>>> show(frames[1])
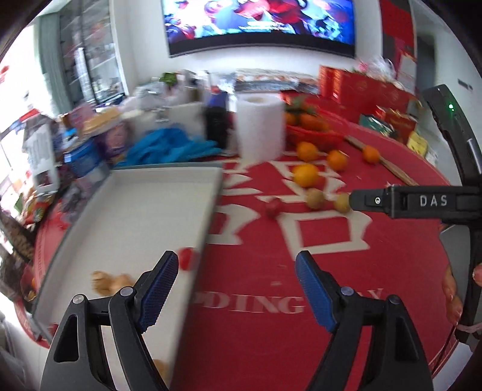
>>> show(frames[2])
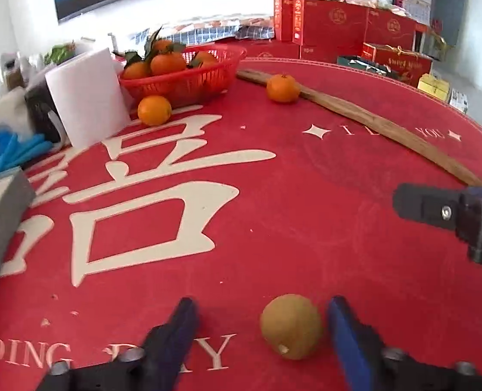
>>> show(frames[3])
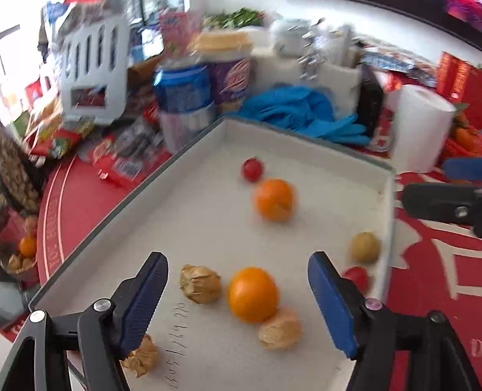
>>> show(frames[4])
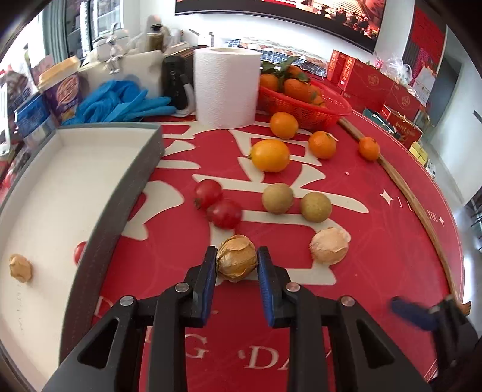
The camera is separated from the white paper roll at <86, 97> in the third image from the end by 23.0 centimetres.
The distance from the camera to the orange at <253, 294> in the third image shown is 13.6 centimetres.
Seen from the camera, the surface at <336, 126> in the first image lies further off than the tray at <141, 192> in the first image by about 7.4 centimetres.
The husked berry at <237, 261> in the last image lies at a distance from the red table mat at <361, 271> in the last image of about 11.5 centimetres.
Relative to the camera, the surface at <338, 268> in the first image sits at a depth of 16.2 centimetres.
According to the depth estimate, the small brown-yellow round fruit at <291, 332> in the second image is 9.0 centimetres from the camera.
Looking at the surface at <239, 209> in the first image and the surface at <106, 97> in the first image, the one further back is the surface at <106, 97> in the first image.
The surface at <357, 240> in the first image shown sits 18.1 centimetres from the camera.
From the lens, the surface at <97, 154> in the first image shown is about 23.3 centimetres away.
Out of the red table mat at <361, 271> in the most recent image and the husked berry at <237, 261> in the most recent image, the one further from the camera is the red table mat.
